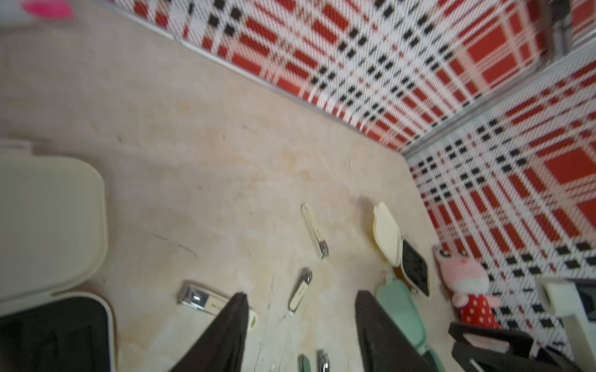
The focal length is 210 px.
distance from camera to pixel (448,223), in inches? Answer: 27.8 in
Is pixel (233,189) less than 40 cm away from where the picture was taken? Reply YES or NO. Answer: YES
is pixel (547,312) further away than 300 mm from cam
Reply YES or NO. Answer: YES
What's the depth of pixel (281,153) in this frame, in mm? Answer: 399 mm
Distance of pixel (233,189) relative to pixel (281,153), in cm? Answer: 12.8 cm
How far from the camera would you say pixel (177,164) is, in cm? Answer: 27.2 cm
